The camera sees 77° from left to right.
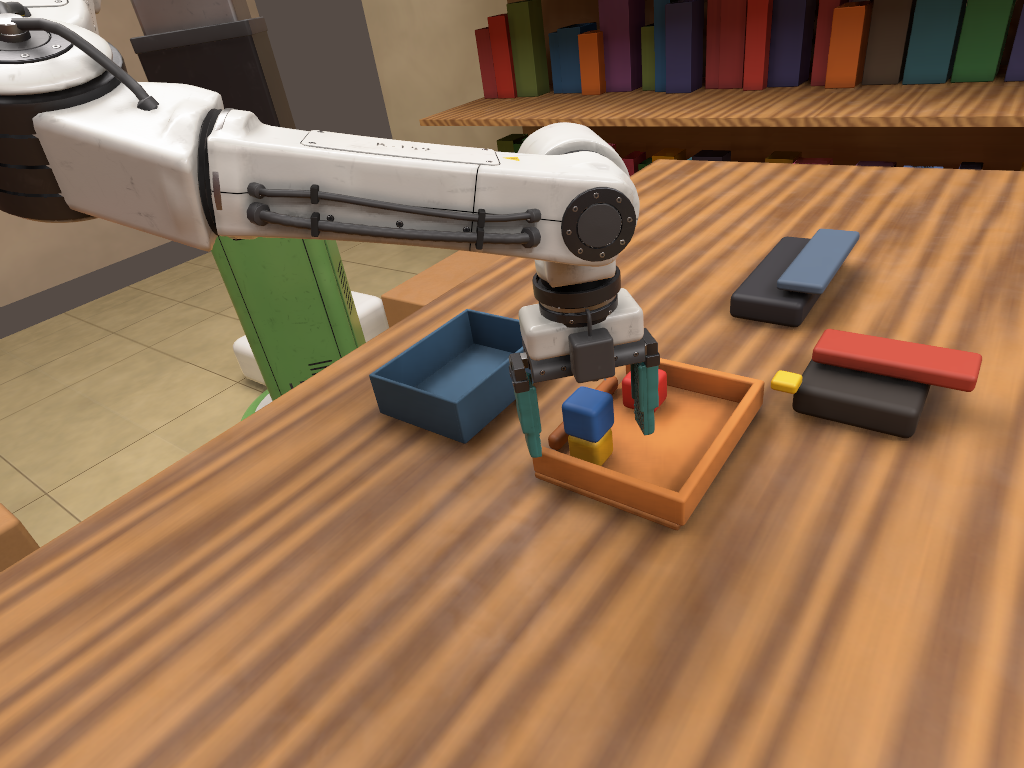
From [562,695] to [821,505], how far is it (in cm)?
27.9

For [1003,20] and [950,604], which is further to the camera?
[1003,20]

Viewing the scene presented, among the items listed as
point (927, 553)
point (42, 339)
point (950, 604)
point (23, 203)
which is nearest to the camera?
point (23, 203)

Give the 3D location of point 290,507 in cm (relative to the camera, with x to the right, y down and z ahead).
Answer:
(-22.2, 12.4, 64.1)

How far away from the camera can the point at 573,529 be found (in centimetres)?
56.3

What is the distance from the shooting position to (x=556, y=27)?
2867 mm

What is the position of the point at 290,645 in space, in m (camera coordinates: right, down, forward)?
(-0.174, 0.205, 0.501)

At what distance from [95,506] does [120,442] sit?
0.35 metres

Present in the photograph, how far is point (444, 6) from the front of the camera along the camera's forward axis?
339.2cm

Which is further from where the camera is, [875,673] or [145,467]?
[145,467]

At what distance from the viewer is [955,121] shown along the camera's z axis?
5.343 ft

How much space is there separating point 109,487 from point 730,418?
2.10 metres

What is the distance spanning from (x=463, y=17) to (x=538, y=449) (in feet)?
11.26

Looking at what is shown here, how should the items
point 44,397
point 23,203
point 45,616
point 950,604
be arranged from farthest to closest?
point 44,397 > point 45,616 > point 950,604 > point 23,203

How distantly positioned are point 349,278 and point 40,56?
3.05 m

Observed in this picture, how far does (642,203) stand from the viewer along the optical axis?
1.28 m

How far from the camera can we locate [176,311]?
325.3 cm

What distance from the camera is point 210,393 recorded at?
248.0 centimetres

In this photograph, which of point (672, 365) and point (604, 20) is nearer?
point (672, 365)

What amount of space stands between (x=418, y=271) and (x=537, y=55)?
115.1 centimetres

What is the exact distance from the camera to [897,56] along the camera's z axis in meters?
1.98

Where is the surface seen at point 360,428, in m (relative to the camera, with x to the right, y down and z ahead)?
(-0.176, 0.052, 0.742)

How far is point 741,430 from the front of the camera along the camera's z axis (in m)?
0.62
